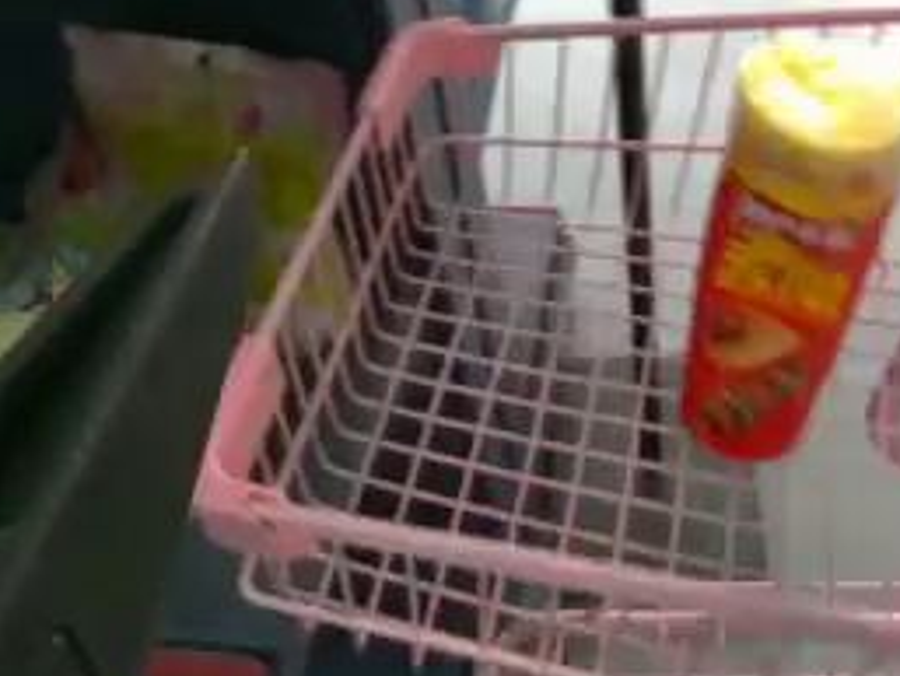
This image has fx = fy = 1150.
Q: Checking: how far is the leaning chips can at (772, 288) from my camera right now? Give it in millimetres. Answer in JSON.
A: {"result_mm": 467}
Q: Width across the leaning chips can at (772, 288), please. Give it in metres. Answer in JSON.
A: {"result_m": 0.066}
